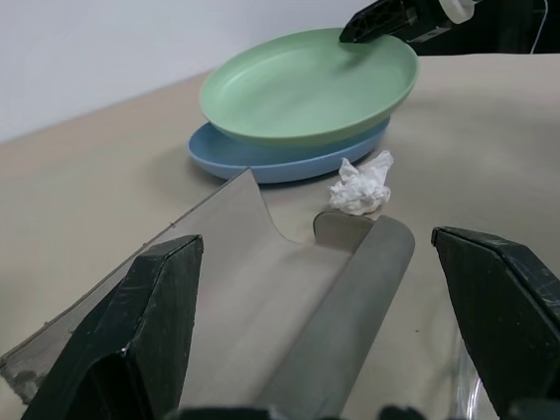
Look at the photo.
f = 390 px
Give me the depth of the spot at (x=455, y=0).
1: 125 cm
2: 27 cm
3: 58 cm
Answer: 2
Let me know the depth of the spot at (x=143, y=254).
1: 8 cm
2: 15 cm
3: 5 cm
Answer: 1
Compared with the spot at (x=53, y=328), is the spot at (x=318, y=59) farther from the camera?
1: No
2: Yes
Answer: 2
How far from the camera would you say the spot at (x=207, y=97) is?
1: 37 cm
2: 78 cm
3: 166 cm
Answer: 1
